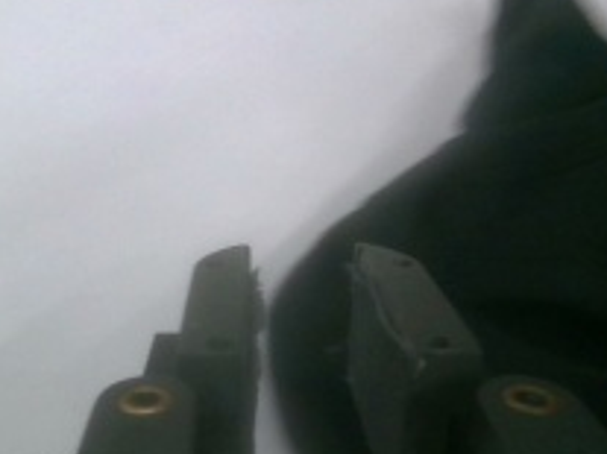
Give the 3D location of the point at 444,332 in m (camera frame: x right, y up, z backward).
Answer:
(0.017, -0.013, -0.082)

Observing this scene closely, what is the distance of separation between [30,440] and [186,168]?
0.089 metres

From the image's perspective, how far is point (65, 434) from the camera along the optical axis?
137 millimetres

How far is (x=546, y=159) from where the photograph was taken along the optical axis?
18.3 cm

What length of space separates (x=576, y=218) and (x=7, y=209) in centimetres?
15.3

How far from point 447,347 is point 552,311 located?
84 mm

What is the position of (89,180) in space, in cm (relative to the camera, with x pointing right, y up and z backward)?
(-6.3, 1.4, -18.2)

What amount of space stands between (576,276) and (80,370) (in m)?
0.121

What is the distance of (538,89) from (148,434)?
177 mm

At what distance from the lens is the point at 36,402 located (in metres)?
0.141

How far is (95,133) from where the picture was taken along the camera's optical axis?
7.61 inches

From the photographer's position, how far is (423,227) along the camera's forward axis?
0.172 meters

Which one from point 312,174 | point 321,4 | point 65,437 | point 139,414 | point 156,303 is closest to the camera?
point 139,414

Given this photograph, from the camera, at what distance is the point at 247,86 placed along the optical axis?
21.6 cm

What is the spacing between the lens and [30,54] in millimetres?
210

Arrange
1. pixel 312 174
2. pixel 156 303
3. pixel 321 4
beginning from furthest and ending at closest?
pixel 321 4 → pixel 312 174 → pixel 156 303

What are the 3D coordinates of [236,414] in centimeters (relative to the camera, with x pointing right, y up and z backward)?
(-0.8, -2.2, -7.4)

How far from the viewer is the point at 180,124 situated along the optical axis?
201 millimetres

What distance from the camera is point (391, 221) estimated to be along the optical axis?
17.7 cm

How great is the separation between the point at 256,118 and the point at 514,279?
9.5cm

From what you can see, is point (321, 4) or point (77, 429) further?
point (321, 4)

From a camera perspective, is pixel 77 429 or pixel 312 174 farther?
pixel 312 174

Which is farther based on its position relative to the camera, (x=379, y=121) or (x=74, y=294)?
(x=379, y=121)
